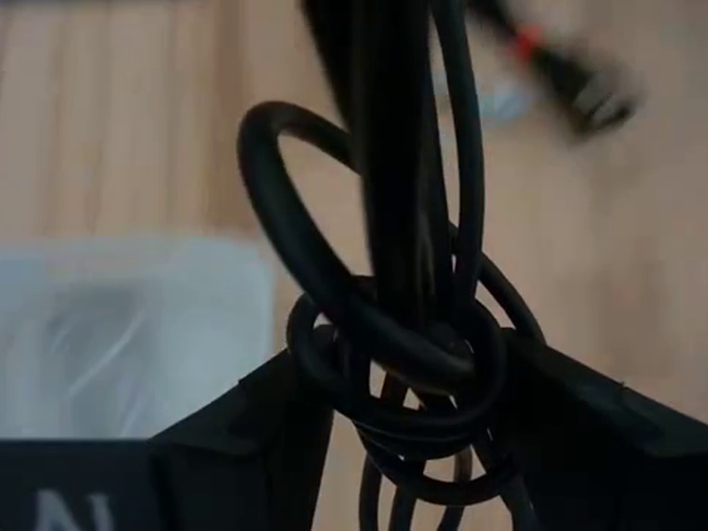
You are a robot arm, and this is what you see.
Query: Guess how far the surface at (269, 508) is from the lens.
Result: Around 61 millimetres.
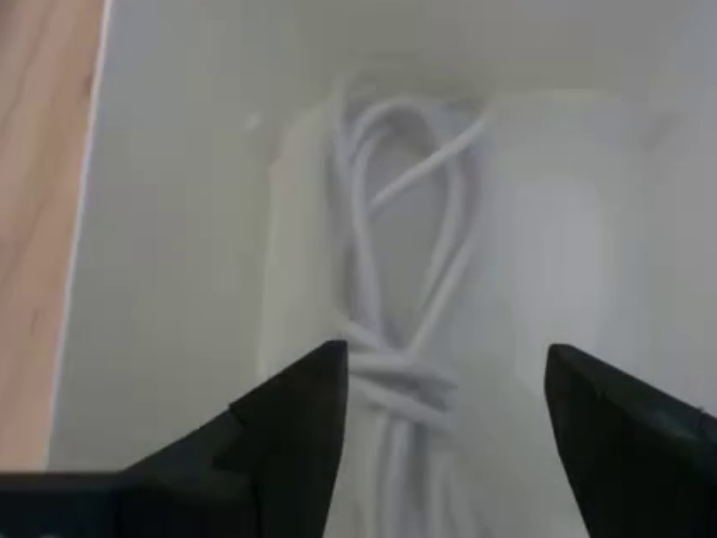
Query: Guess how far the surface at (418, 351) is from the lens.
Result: Around 165 millimetres.
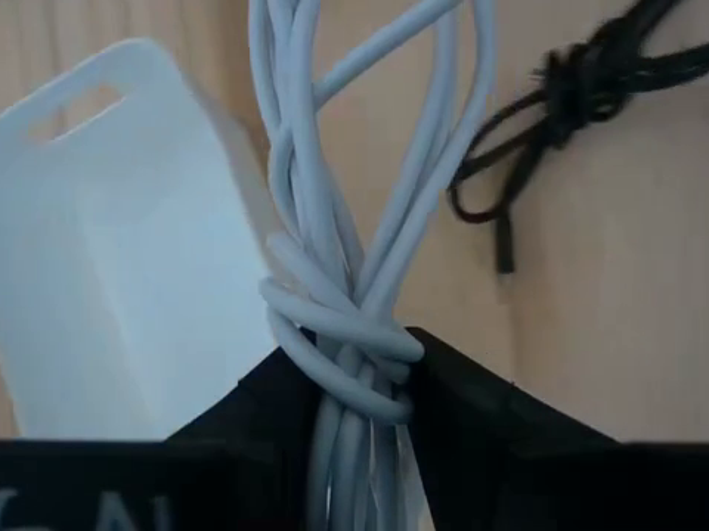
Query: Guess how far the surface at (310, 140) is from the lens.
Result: Around 97 millimetres.
